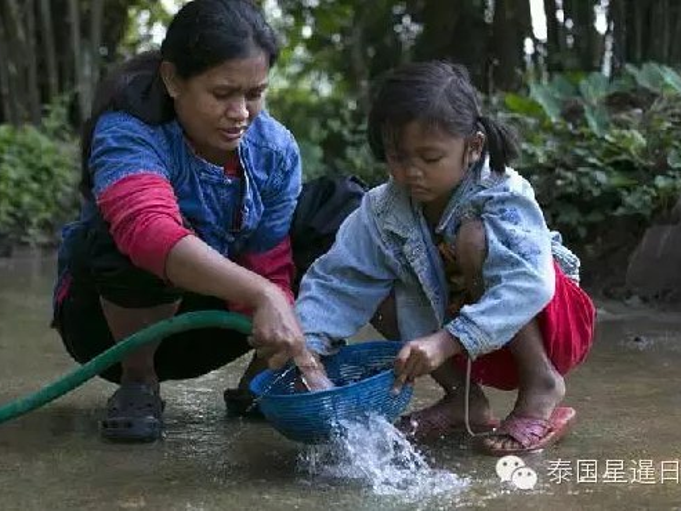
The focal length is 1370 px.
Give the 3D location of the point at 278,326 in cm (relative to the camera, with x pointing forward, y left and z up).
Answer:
(223, 10, -12)

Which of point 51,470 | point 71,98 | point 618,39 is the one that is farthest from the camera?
point 71,98

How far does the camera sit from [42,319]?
13.9 feet

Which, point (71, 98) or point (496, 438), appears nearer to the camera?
point (496, 438)

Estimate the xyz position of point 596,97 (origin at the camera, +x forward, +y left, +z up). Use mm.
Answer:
(5491, -1025, 634)

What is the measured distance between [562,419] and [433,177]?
1.75 feet

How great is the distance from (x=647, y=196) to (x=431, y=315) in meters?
2.18

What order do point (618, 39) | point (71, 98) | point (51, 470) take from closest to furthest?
point (51, 470), point (618, 39), point (71, 98)

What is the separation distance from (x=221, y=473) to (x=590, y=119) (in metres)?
3.03

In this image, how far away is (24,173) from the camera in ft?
21.1

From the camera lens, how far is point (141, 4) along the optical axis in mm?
8827

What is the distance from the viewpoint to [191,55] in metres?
2.52

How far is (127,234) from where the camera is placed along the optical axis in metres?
2.44

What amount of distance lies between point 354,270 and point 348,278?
20 millimetres

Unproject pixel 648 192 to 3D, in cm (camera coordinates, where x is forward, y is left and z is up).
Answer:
(462, -104, 21)

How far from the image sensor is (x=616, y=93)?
5.67 meters

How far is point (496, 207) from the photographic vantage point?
2.52 meters

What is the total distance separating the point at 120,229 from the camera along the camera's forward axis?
2466 millimetres

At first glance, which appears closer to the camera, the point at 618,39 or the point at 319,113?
the point at 618,39

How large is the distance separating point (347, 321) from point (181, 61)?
1.91 feet

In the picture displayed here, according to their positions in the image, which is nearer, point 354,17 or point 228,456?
point 228,456

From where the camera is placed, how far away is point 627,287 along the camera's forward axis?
14.9 feet

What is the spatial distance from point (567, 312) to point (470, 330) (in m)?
0.28
